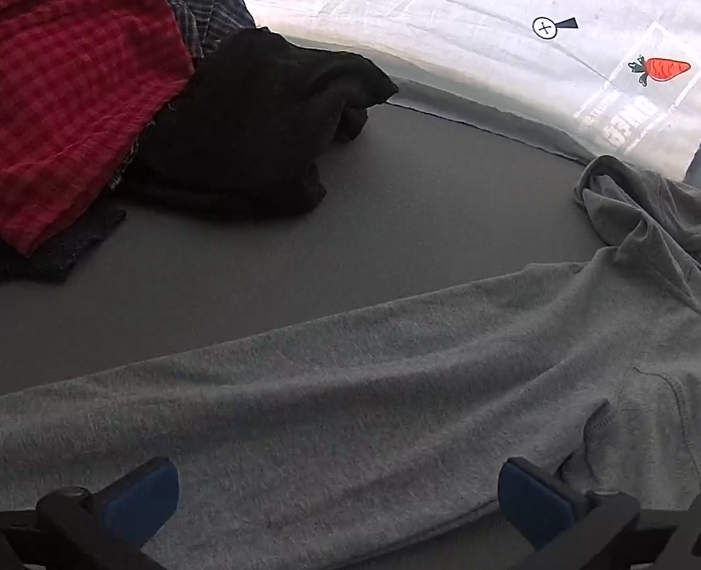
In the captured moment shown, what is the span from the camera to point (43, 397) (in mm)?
206

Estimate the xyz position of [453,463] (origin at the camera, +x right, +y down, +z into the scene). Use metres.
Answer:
(0.048, 0.081, 0.216)

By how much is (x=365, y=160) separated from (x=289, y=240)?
5.56 inches

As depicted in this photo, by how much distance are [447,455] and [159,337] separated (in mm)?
156

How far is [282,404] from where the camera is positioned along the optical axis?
22.8 cm

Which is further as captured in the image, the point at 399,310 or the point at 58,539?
the point at 399,310

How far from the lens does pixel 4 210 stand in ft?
0.83

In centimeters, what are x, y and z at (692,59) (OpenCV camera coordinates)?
(38.1, -26.6, 42.6)

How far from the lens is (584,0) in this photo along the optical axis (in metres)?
0.44

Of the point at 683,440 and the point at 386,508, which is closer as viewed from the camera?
the point at 386,508

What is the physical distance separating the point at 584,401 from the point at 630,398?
0.092 feet

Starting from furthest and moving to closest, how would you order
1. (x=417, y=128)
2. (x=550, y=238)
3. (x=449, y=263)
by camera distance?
1. (x=417, y=128)
2. (x=550, y=238)
3. (x=449, y=263)

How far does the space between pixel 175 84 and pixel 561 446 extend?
382 millimetres

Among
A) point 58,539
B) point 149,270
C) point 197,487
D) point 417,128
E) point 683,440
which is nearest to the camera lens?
point 58,539

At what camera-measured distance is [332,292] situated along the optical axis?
29.2 centimetres

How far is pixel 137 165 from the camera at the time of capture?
1.115 feet

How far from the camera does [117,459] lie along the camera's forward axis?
191 mm

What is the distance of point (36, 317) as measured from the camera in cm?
24.1

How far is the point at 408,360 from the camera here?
0.26 metres

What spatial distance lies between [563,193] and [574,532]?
43.8cm

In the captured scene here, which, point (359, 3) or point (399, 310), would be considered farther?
point (359, 3)

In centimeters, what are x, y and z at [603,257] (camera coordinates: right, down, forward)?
(19.1, -2.5, 34.8)

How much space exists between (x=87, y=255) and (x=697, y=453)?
38.3 centimetres
